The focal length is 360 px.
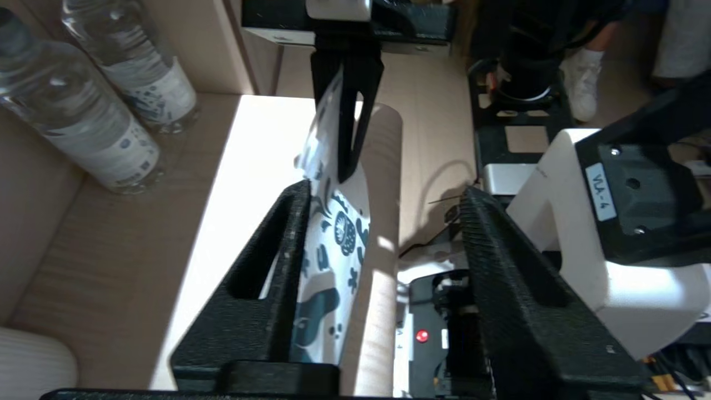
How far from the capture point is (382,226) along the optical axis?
0.382 meters

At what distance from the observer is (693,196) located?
217 mm

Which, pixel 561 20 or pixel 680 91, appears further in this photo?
pixel 561 20

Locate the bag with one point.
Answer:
(333, 239)

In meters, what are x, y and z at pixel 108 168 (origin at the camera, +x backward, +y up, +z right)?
(-0.351, 0.037, -0.243)

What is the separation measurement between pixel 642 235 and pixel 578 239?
0.149ft

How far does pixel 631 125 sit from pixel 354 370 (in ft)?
0.924

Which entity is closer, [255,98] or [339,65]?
[339,65]

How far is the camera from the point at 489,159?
0.534m

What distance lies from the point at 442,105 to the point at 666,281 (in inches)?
51.63

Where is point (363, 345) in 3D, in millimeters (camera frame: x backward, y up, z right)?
(-328, -127, 7)

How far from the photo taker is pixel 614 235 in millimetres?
221

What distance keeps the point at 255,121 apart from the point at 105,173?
0.171 metres

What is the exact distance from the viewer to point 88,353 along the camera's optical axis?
0.324 meters

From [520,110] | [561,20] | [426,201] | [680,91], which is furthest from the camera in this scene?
[426,201]

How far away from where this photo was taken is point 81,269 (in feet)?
1.184

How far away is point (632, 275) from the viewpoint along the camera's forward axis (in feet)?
0.711

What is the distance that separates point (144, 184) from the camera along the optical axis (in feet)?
1.288
